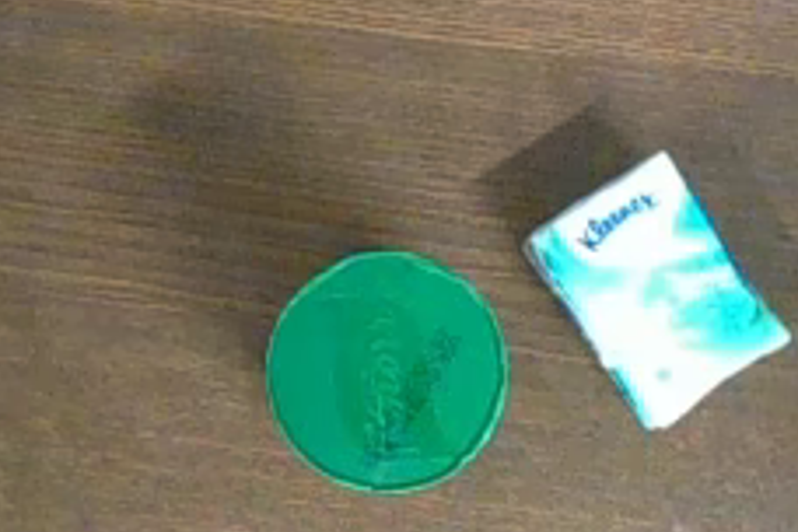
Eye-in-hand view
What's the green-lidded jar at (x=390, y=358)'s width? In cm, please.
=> 6.5 cm
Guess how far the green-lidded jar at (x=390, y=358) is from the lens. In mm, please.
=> 311 mm
